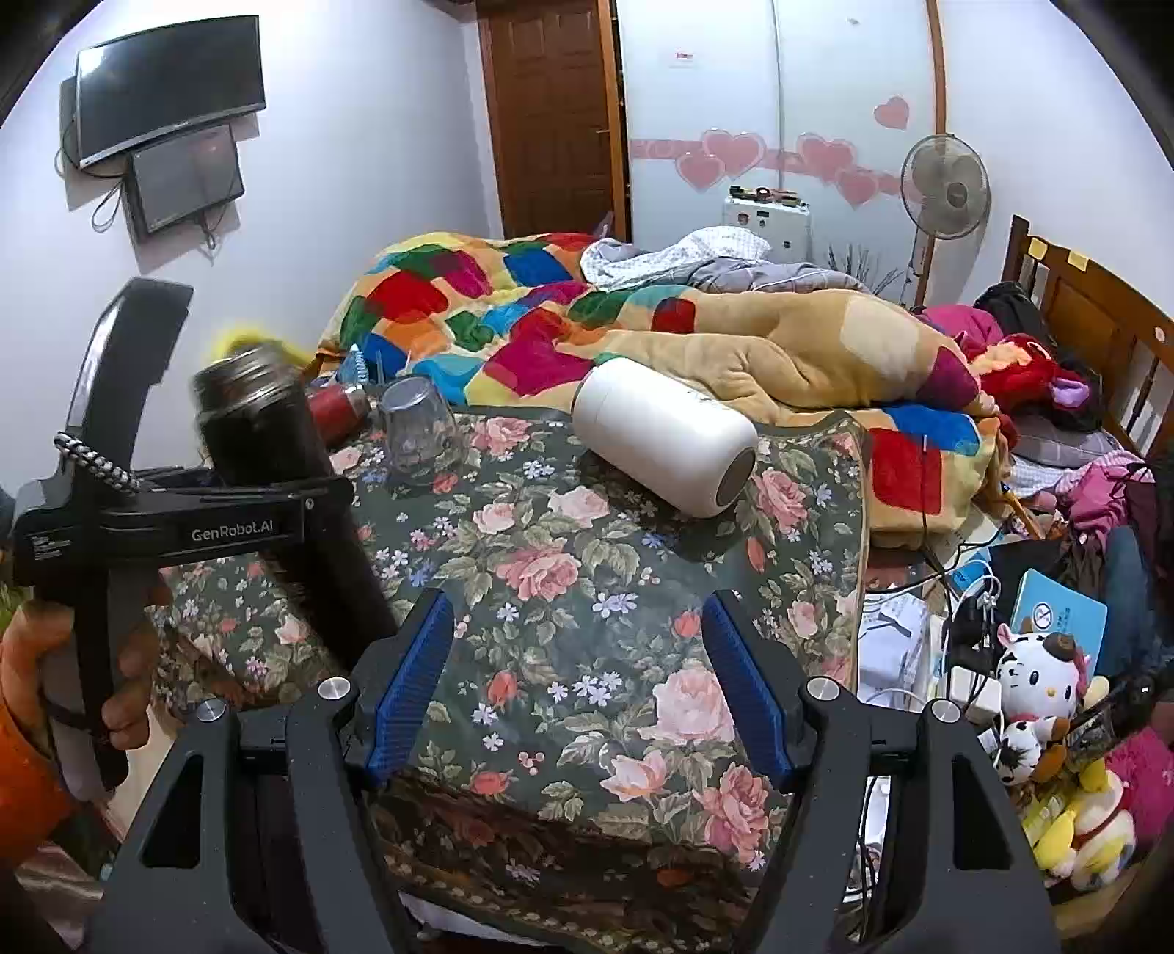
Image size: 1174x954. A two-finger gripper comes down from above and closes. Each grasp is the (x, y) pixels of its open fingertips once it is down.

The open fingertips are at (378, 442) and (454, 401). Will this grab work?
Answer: Yes

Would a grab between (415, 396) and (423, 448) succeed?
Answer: Yes

